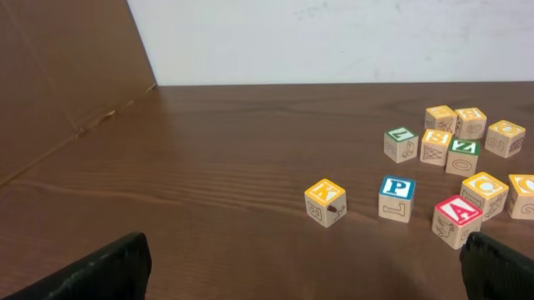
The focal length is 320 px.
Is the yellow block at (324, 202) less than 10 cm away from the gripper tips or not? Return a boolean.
false
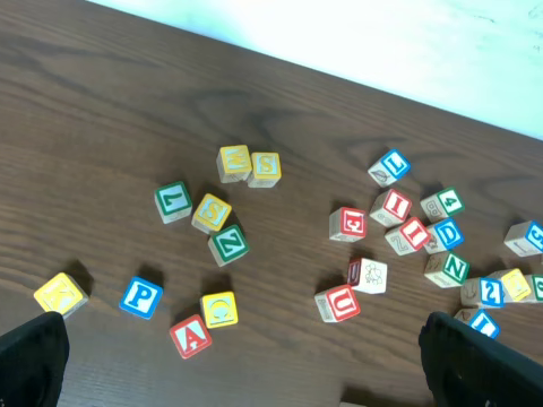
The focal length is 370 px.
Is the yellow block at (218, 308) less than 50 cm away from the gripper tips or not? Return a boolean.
true
